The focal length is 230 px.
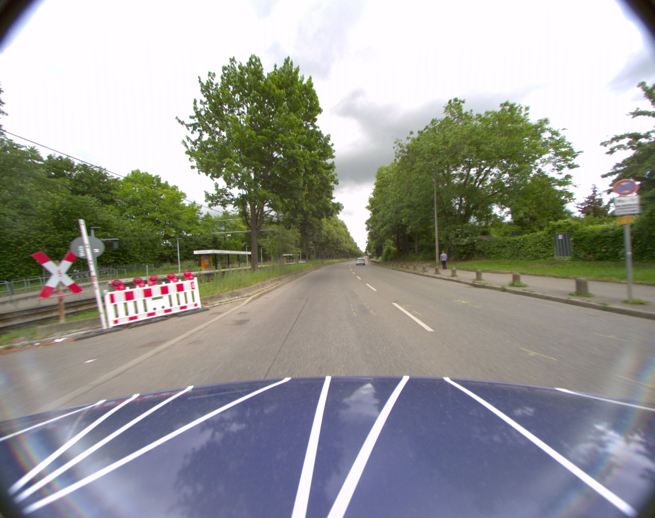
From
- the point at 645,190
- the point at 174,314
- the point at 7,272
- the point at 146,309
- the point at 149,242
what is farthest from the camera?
the point at 149,242

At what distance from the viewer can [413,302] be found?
8245 mm

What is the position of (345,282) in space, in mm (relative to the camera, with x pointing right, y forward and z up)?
(1086, 15306, -1408)

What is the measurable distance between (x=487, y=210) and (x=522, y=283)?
1947 cm

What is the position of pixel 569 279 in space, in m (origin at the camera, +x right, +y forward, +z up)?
(11.21, 10.72, -0.84)

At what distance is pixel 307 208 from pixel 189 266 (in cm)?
2163

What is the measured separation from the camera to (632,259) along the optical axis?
12.5 m

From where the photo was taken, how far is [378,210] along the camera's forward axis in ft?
134

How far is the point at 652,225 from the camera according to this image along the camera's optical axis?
10.2 m

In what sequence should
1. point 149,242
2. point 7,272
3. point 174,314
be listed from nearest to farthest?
1. point 174,314
2. point 7,272
3. point 149,242

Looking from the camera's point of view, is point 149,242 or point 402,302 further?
point 149,242

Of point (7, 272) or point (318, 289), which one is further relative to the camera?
point (7, 272)

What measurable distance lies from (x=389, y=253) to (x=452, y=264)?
29963mm

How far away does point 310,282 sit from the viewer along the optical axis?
16.3 metres

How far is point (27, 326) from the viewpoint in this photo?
869cm

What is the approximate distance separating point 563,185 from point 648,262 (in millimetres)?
9386

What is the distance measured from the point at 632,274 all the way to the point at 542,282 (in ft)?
9.11

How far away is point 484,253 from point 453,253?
15.0ft

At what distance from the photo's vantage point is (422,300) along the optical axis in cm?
865

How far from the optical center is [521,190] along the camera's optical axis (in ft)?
61.4

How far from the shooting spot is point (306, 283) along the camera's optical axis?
15302 mm

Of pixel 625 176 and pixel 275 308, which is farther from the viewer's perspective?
pixel 625 176

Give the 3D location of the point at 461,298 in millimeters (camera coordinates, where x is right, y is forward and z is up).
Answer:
(5113, 8898, -1440)
